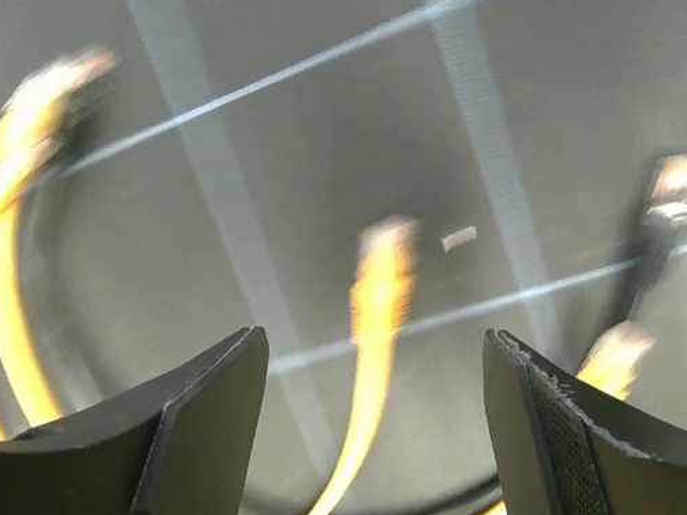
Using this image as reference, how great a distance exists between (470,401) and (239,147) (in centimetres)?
14.4

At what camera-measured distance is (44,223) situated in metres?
0.256

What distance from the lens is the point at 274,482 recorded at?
24.8 cm

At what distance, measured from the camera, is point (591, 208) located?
20.0cm

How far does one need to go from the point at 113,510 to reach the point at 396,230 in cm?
16.5

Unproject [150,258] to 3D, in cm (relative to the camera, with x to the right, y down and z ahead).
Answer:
(-8.6, 0.1, 24.6)

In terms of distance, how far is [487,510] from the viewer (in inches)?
8.91

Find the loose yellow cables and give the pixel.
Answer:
(379, 308)

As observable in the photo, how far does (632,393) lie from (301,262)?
146 millimetres

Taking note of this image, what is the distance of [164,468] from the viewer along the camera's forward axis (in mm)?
82

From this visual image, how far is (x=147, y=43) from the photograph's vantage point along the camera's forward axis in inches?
9.15

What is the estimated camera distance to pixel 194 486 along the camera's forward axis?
0.094 metres

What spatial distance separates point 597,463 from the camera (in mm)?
71

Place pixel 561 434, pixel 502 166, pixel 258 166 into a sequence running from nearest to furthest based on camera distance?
pixel 561 434 → pixel 502 166 → pixel 258 166

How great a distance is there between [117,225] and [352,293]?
110 millimetres

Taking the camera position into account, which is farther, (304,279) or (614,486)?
(304,279)

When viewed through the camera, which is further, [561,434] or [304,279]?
[304,279]

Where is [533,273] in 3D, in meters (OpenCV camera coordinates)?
(0.076, 0.007, 0.209)
